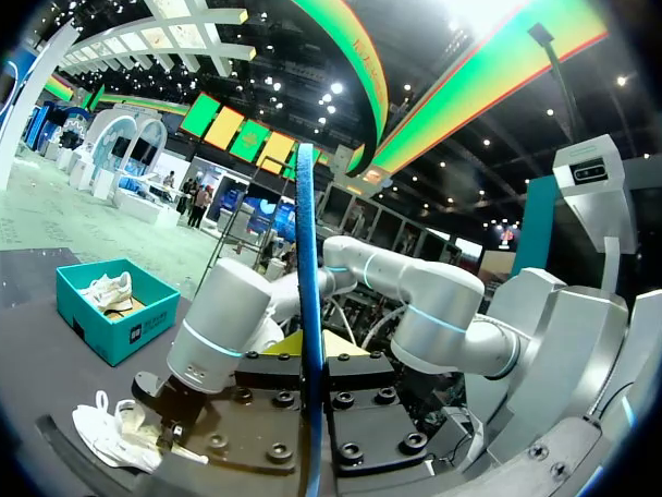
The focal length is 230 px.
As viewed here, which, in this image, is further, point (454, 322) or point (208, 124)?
point (208, 124)

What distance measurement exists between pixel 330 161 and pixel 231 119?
346.5cm

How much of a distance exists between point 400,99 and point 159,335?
5764mm

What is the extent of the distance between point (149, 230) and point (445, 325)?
18.311 ft

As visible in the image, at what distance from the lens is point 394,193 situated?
671.1 centimetres

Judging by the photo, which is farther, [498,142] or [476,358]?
[498,142]

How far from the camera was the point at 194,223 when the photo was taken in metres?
6.019

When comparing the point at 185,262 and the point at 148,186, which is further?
the point at 148,186

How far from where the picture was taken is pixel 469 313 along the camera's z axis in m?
0.315

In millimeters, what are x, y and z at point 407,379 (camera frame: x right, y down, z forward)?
(960, 1625, 2417)

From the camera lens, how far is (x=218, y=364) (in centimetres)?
24.7

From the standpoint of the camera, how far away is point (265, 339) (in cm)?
28.4

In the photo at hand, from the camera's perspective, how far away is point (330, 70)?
400.0 centimetres

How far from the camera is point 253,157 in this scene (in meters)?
6.268

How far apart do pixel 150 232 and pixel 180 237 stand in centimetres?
95.5

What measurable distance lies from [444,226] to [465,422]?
672.8 centimetres

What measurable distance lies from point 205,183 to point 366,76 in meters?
5.346

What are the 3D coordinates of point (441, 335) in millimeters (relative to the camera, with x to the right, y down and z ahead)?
(174, 136, 315)

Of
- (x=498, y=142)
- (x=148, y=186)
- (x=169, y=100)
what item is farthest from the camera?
(x=169, y=100)

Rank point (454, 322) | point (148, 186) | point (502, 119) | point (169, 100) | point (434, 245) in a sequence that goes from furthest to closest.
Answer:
point (169, 100) → point (148, 186) → point (502, 119) → point (434, 245) → point (454, 322)

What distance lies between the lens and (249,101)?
224.66 inches

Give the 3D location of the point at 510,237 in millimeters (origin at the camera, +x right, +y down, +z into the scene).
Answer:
(5758, -361, 5761)

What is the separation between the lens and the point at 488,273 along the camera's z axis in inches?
233.35
